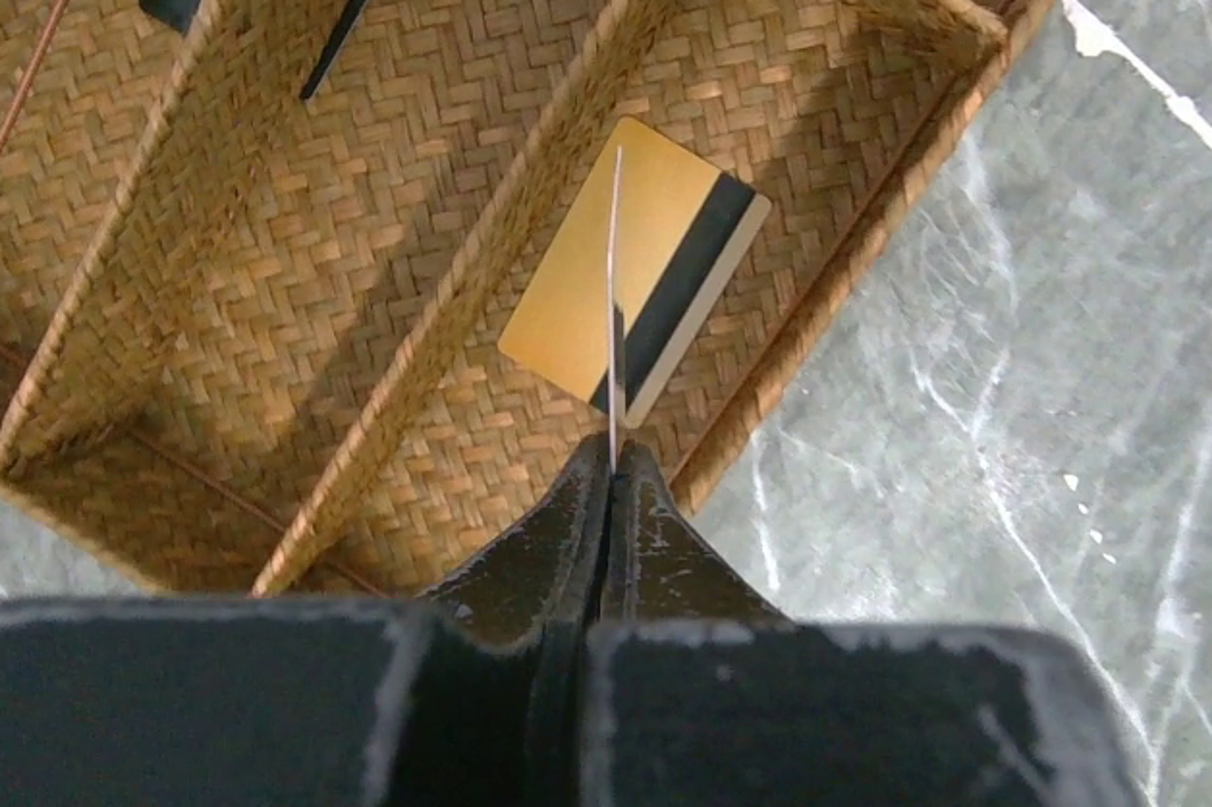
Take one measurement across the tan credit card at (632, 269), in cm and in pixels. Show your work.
True size ≈ 8.6 cm
Opposite edges: (562, 389), (699, 157)
Apparent size = √((699 - 562)² + (389 - 157)²) = 269 px
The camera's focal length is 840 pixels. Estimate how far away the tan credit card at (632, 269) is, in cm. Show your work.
Depth = focal length · true size / apparent size = 840 · 8.6 / 269 = 26.9 cm
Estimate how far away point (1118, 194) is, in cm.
24.6
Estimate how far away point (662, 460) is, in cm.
27.6
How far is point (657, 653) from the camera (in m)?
0.033
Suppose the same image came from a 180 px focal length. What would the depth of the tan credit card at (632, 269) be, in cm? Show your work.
Depth = focal length · true size / apparent size = 180 · 8.6 / 269 = 5.8 cm
